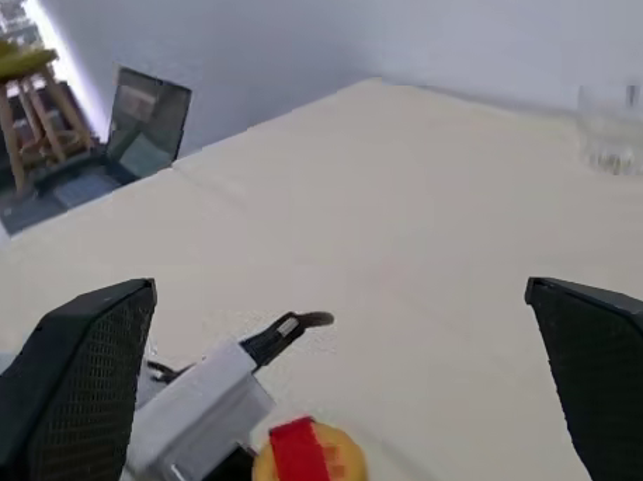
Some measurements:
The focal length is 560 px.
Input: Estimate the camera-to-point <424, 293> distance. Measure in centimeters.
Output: around 47.1 cm
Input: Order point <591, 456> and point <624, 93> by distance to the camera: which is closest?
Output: point <591, 456>
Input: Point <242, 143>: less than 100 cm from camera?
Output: yes
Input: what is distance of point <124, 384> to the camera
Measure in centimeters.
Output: around 8.4 cm
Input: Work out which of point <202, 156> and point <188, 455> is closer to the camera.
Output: point <188, 455>
